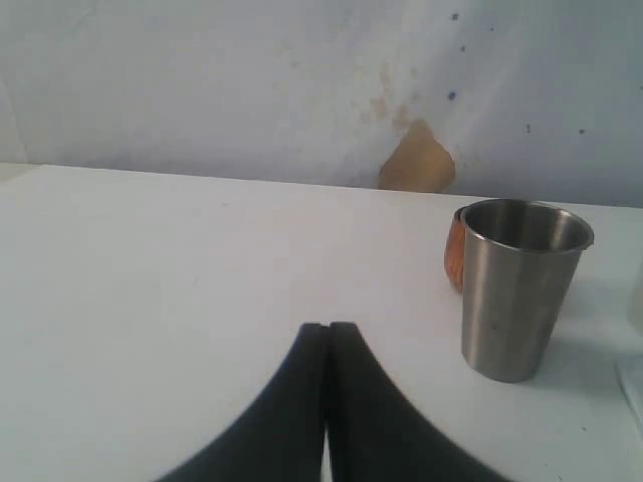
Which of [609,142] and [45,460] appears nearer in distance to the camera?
[45,460]

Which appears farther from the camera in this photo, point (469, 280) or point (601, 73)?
point (601, 73)

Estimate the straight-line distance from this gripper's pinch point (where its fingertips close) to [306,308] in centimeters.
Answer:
33.9

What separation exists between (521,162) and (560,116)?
75 mm

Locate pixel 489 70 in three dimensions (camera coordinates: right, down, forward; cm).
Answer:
(22.2, -19.4, 65.2)

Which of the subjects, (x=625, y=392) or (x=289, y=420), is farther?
(x=625, y=392)

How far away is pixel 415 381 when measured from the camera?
1.236ft

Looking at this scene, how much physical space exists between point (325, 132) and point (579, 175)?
36.2cm

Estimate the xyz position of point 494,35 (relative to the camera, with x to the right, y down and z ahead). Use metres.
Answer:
(0.221, -0.232, 0.632)

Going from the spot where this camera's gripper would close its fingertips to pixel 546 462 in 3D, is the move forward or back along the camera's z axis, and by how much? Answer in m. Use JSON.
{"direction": "forward", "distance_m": 0.195}

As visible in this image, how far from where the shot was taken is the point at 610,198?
705 millimetres

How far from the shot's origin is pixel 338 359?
0.315 feet

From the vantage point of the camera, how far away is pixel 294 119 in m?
0.724

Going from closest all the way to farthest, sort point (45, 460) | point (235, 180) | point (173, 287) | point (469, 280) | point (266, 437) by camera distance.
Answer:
point (266, 437) → point (45, 460) → point (469, 280) → point (173, 287) → point (235, 180)

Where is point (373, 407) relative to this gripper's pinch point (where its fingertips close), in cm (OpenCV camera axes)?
(0.7, -0.2, -4.1)

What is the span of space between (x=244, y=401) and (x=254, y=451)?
307 mm

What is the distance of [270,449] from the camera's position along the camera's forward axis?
0.067 m

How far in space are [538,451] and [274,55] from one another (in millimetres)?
562

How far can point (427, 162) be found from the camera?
71.9cm

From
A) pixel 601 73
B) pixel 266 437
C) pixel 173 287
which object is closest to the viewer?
pixel 266 437

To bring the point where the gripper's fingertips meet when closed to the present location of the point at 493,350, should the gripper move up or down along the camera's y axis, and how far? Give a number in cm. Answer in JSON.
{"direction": "down", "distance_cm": 6.6}

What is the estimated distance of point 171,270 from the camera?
0.509m

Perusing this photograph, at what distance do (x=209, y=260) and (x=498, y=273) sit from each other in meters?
0.309

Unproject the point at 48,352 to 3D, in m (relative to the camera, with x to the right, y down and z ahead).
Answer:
(-0.213, 0.105, 0.392)

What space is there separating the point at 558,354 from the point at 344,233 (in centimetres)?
26.9

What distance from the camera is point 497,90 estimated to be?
662 millimetres

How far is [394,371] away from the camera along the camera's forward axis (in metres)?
0.385
